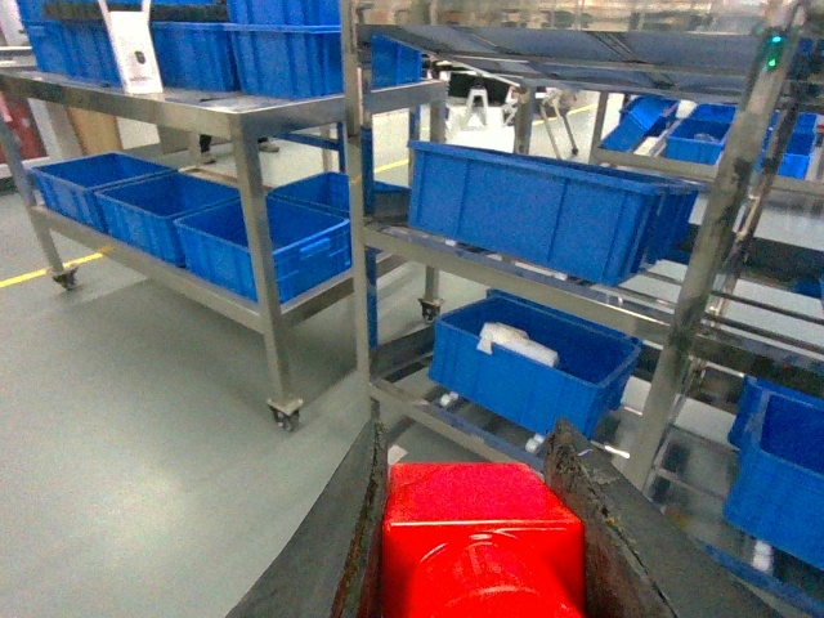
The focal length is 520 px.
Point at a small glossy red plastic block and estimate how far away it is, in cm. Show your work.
Pixel: (482, 543)
Edge pixels: (384, 540), (582, 540)
Size in the image = 582 - 384 = 198 px
Physical size ≈ 3.1 cm
Distance from the camera = focal length · physical size / size in the image = 520 · 3.1 / 198 = 8.1 cm
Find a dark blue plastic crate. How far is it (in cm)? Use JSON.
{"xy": [67, 183], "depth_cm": 183.2}
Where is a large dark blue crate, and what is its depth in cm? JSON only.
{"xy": [531, 393], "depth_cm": 115.3}
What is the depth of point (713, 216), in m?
0.693
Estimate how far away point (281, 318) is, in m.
1.363
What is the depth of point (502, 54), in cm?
101.3
